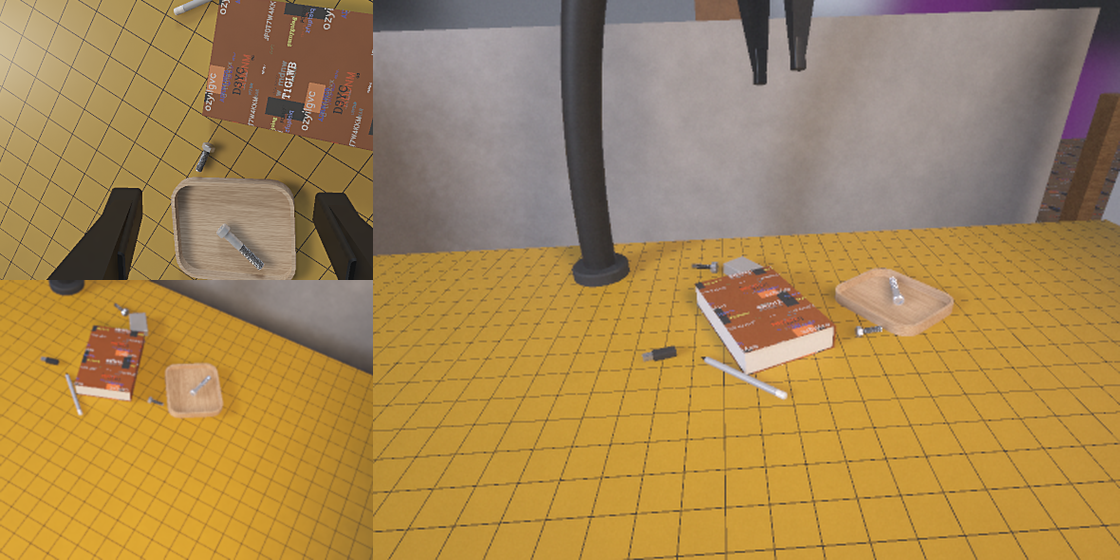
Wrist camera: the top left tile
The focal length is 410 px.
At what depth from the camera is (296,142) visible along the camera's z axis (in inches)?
16.98

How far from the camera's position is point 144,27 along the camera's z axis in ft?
1.450

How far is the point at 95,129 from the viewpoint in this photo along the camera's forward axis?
49.3cm

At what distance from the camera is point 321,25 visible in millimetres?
362

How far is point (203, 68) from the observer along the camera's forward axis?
437 mm

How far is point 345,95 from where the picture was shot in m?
0.373

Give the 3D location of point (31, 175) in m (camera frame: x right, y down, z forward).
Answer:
(-0.199, 0.046, 0.538)

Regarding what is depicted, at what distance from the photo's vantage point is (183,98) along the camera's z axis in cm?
45.2

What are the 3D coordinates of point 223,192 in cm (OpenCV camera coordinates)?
(4.2, 5.8, 46.6)

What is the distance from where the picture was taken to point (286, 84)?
1.262 ft

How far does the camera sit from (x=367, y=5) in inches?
14.85
